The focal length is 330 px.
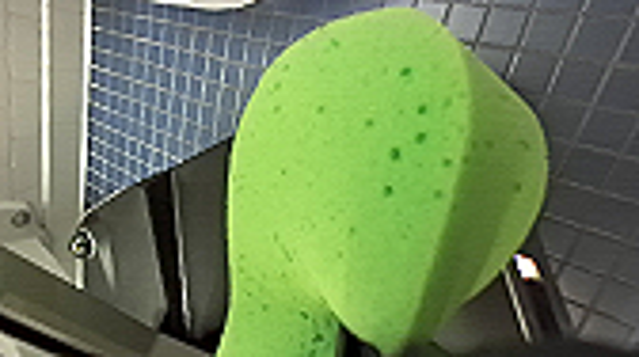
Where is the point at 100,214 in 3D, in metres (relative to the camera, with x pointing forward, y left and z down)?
(0.548, 0.347, 0.055)

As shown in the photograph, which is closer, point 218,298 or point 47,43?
point 218,298

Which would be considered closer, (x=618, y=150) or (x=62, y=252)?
(x=618, y=150)

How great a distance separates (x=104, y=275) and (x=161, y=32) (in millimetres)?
571

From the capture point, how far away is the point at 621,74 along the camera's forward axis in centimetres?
41.0

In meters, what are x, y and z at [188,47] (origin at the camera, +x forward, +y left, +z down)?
(0.756, 0.279, -0.307)

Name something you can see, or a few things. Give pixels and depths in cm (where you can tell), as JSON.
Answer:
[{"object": "blue floor tiles", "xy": [154, 96], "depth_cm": 84.4}, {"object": "sponge", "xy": [382, 180]}]

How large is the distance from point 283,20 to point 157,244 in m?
0.449

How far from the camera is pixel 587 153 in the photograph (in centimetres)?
44.1

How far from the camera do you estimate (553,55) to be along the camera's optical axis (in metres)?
0.437

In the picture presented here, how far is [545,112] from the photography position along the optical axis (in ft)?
1.486

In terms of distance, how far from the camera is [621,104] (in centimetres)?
41.6

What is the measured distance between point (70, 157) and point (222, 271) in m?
0.863

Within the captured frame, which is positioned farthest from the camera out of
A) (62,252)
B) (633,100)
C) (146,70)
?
(62,252)

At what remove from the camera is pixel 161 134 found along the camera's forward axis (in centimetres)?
85.4

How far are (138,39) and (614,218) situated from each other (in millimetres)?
1017

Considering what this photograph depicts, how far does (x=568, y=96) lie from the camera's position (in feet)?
1.440

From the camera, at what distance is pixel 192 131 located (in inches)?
31.29
